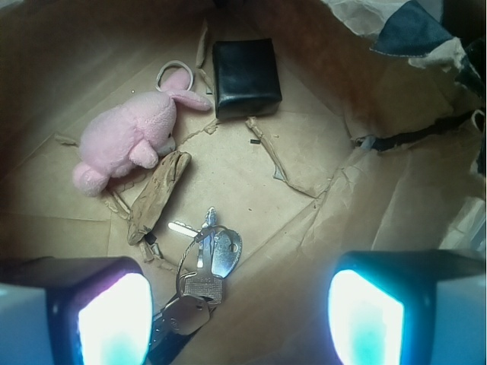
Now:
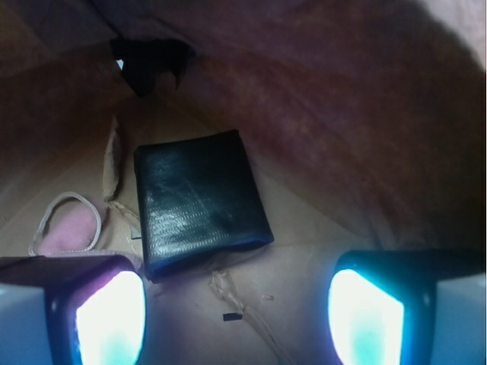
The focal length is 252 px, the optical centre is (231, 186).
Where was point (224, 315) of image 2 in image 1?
[251, 140]
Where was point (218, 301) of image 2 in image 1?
[248, 132]
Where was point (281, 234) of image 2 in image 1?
[289, 105]
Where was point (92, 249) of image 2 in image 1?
[188, 91]
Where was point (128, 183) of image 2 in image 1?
[208, 61]
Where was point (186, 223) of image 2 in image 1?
[239, 83]
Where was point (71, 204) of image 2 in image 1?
[174, 69]
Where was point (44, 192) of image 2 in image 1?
[157, 60]
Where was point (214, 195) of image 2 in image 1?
[257, 71]
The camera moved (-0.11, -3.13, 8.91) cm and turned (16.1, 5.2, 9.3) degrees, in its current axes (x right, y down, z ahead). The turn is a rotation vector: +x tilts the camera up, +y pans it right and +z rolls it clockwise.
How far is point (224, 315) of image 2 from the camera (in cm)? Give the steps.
In image 1: (251, 140)
Lens distortion: small
Corrected for the turn = (251, 140) rotated by (-16.1, -5.2, -9.3) degrees = (226, 210)
Shift in y = 210 - 315 = -105 px
Pixels from centre = 210 - 186 = 24 px
Depth = (focal length × move down - pixels from centre × move ahead) / shift = (252 × (-3.13) - 24 × 8.91) / (-105) = (-788.76 - 213.84) / (-105) = -1002.6 / (-105) = 9.5 cm
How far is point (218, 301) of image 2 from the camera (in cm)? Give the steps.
In image 1: (248, 132)
Lens distortion: small
Corrected for the turn = (248, 132) rotated by (-16.1, -5.2, -9.3) degrees = (222, 203)
Shift in y = 203 - 301 = -98 px
Pixels from centre = 203 - 186 = 17 px
Depth = (focal length × move down - pixels from centre × move ahead) / shift = (252 × (-3.13) - 17 × 8.91) / (-98) = (-788.76 - 151.47) / (-98) = -940.23 / (-98) = 9.6 cm
